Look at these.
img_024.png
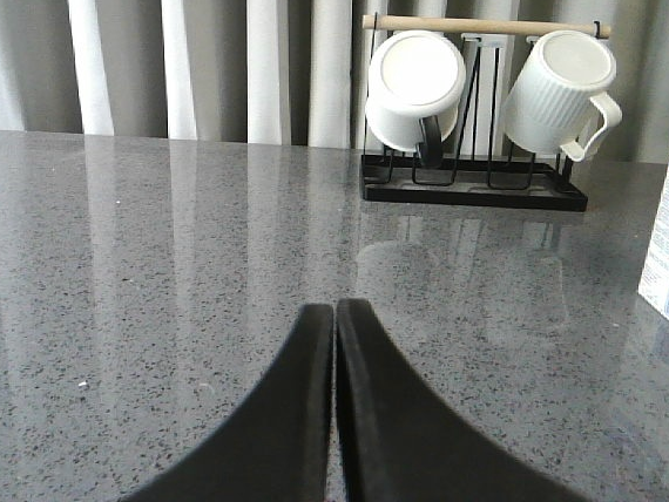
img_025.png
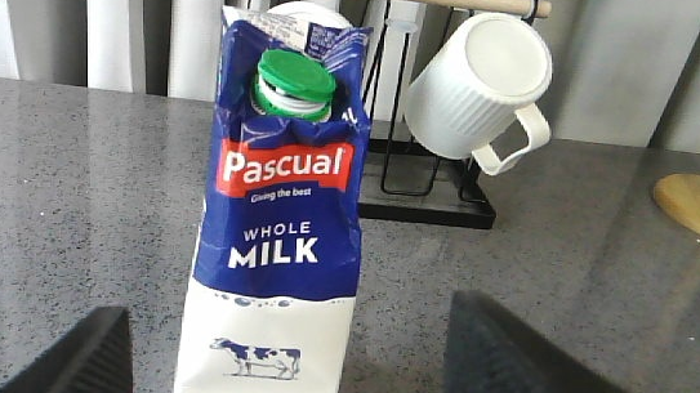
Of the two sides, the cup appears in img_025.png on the right.
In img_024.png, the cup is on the right.
